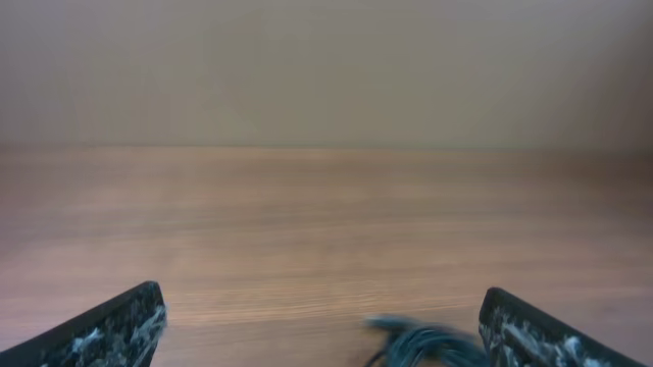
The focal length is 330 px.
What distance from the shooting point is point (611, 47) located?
630mm

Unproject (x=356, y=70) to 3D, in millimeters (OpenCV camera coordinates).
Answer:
(52, -200, 583)

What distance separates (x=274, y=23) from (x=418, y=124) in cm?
32.3

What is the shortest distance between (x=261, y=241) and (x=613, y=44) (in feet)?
2.457

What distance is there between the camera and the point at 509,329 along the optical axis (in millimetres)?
81

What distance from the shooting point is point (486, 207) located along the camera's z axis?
0.496m

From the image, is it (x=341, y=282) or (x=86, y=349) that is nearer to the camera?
(x=86, y=349)

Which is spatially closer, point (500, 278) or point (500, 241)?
point (500, 278)

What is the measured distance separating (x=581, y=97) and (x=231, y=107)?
69.9 centimetres

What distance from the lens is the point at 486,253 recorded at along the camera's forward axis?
1.314ft

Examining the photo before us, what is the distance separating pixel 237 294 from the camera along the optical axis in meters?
0.315

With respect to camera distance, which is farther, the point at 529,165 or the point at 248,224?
the point at 529,165

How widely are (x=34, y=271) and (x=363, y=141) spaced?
0.517 m

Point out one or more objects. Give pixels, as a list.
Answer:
- cables (423,342)

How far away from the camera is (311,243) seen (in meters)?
0.391

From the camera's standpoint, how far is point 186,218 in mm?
411

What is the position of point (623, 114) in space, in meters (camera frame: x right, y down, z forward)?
(0.643, -0.152, 0.709)

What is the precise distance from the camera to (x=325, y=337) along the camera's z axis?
0.283 m
